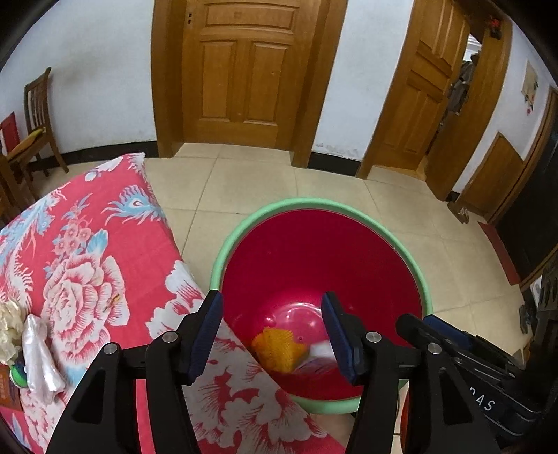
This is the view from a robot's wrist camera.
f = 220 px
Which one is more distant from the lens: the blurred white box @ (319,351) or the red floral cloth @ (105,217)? The blurred white box.
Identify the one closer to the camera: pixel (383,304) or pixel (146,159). Pixel (383,304).
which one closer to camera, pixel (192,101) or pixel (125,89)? Pixel (125,89).
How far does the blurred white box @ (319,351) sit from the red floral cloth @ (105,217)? Approx. 15.0 inches.
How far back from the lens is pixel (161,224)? Approx. 7.8 inches.
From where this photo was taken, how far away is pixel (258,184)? Approx. 45.6 inches.
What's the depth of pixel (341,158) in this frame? Approx. 49.9 inches.
